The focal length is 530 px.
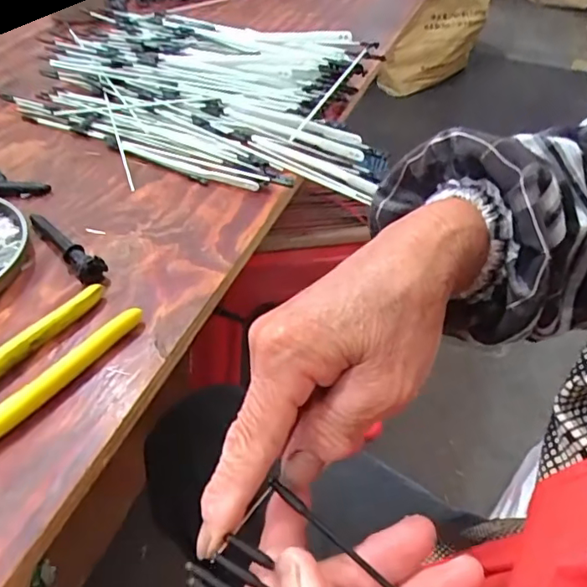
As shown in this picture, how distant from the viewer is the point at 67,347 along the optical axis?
0.338 meters

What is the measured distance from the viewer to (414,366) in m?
0.213

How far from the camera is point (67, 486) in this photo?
276mm

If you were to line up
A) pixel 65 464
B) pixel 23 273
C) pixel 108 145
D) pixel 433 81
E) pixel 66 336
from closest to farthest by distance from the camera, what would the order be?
pixel 65 464
pixel 66 336
pixel 23 273
pixel 108 145
pixel 433 81

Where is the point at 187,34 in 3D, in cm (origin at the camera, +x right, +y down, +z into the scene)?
(-11.6, -28.4, 57.7)

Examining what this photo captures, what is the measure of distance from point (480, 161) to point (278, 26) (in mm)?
593

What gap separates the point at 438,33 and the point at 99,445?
2.030m

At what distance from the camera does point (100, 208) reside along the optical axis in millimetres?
434

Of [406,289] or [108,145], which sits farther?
[108,145]

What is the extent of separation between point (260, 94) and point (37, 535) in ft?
1.394

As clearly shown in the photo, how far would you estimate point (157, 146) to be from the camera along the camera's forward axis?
0.488 m

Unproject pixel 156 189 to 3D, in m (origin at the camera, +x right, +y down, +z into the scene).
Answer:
(-0.119, -0.090, 0.455)

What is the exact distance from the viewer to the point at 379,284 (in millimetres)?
215

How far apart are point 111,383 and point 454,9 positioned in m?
1.999

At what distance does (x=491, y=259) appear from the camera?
0.249 metres

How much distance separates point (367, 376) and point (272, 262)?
58.2cm

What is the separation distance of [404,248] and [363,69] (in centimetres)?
42.8

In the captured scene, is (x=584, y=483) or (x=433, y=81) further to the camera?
(x=433, y=81)

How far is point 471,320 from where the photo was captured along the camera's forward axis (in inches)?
10.95

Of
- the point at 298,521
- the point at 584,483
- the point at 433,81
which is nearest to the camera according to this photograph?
the point at 584,483

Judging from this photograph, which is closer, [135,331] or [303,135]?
[135,331]

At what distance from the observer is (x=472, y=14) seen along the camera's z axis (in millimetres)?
1916

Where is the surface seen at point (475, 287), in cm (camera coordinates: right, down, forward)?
(8.9, -0.3, 26.0)
